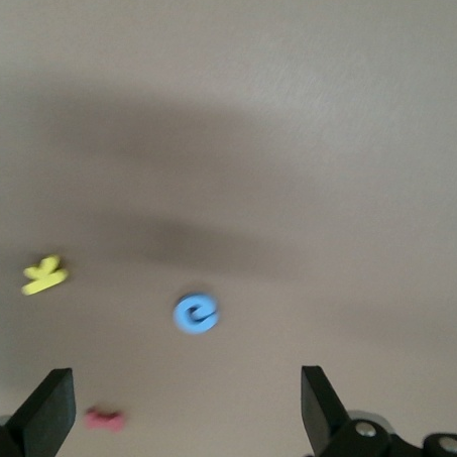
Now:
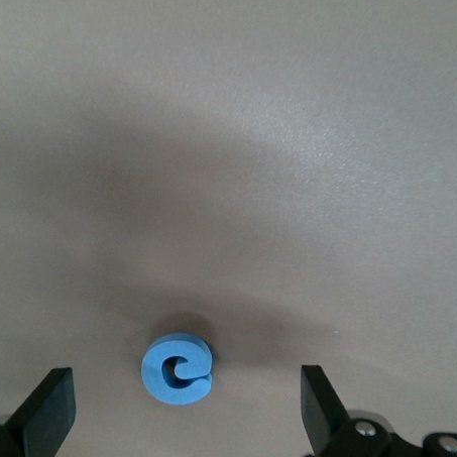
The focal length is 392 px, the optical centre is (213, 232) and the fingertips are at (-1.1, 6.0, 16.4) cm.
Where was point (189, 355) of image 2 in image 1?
[201, 303]
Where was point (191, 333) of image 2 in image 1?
[200, 291]
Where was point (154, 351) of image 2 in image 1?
[181, 306]
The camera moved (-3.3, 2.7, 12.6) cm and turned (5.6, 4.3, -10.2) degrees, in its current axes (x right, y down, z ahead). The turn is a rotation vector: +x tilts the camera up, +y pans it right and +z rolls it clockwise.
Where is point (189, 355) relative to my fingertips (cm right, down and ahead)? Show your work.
In image 1: (201, 303)
Lens distortion: small
Corrected for the turn = (201, 303) rotated by (-5.6, -4.3, 10.2) degrees = (155, 338)
Parallax in x = 155 - 189 = -34 px
Pixels from centre = 155 - 213 = -58 px
Depth = (focal length * move right - pixels from centre * move ahead) / parallax = (392 * (-3.3) - (-58) * 12.6) / (-34) = (-1293.6 - (-730.8)) / (-34) = -562.8 / (-34) = 16.6 cm
Right of the camera = (x - centre x) * depth / focal length = (189 - 213) * 16.6 / 392 = -1.0 cm
Down from the camera = (y - centre y) * depth / focal length = (355 - 232) * 16.6 / 392 = 5.2 cm
From the fingertips = (right, down, depth) - fingertips = (-1.0, 5.2, 16.6) - (-1.1, 6.0, 16.4) = (0.1, -0.8, 0.2) cm
Would closing now pinch that exact spot? yes
